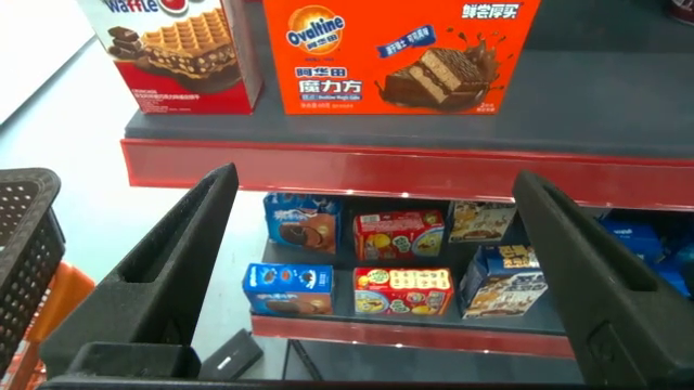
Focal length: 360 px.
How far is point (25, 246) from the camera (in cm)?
26.1
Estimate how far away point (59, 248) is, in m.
0.319
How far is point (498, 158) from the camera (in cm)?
23.8
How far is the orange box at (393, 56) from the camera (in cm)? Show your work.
Real size ≈ 15.6 cm
Endpoints: (274, 56), (517, 56)
Size in the image = 517 - 274 = 243 px
Distance = focal length * real size / size in the image = 360 * 15.6 / 243 = 23.1 cm
